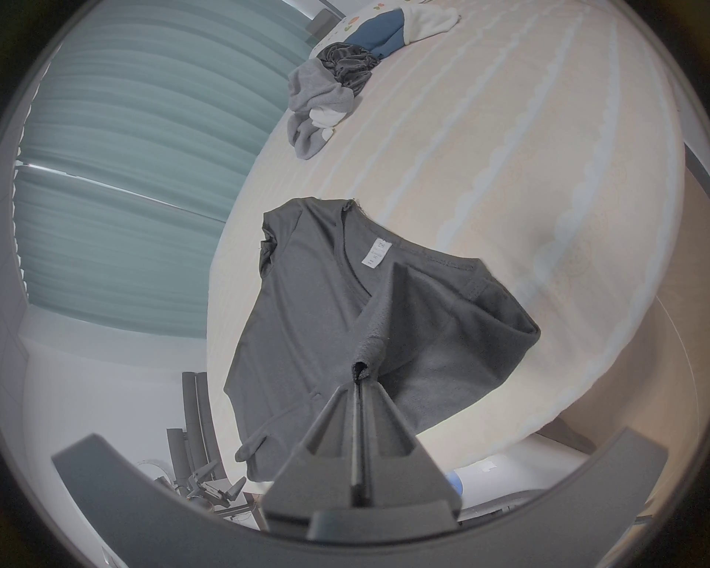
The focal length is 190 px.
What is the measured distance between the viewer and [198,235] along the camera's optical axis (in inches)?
53.05

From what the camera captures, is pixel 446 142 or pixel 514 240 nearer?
pixel 514 240

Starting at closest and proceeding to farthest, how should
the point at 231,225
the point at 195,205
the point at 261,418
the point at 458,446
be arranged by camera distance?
the point at 458,446
the point at 261,418
the point at 231,225
the point at 195,205

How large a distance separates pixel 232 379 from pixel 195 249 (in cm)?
156.6

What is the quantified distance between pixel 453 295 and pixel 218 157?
5.553 feet

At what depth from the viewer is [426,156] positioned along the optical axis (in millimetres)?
175

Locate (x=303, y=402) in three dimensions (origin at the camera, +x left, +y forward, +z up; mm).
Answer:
(71, 232, -161)

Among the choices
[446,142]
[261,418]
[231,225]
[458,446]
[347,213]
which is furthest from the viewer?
[231,225]

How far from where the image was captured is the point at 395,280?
0.160m

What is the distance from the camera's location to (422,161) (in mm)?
177

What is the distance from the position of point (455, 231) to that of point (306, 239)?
0.700 ft

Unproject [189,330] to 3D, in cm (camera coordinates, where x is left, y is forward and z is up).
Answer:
(211.2, 194.5, -58.3)

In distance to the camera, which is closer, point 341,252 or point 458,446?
point 458,446

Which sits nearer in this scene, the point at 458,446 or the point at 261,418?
the point at 458,446

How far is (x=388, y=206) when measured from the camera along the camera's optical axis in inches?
7.83

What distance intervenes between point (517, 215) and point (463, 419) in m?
0.158

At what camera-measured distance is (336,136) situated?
31.4cm

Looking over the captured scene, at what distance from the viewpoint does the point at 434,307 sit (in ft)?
0.454

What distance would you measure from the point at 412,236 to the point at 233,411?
62.0cm

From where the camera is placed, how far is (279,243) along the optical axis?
359 mm

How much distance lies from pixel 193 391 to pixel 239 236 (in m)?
2.041

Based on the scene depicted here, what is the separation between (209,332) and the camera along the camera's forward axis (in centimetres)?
86.7

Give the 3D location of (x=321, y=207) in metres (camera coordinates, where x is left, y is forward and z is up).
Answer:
(0.048, 0.270, 0.113)
